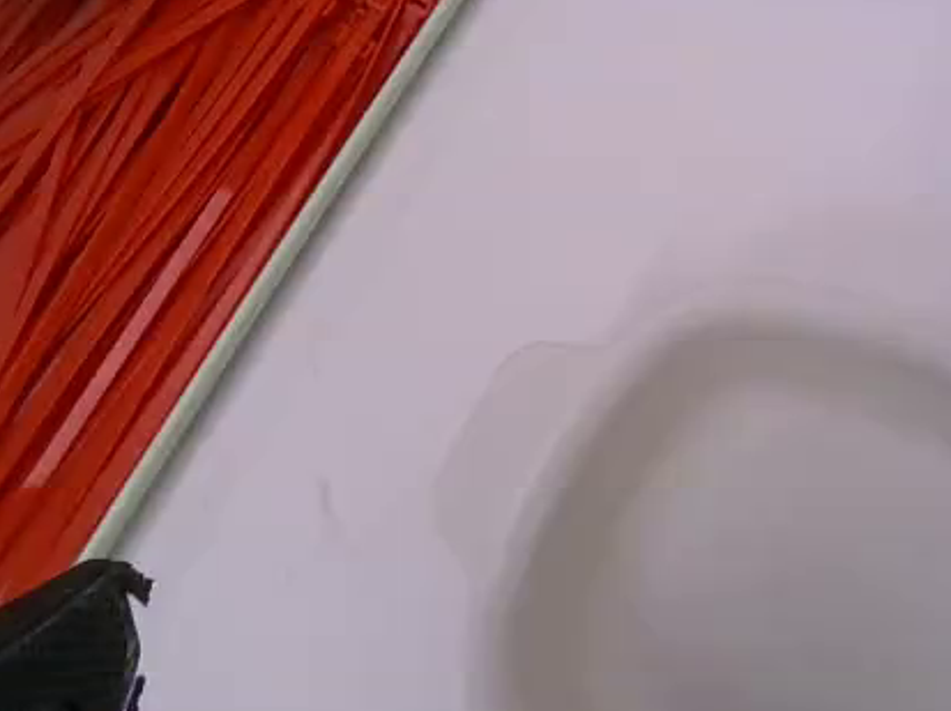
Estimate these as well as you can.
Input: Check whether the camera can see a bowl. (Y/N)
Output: Y.
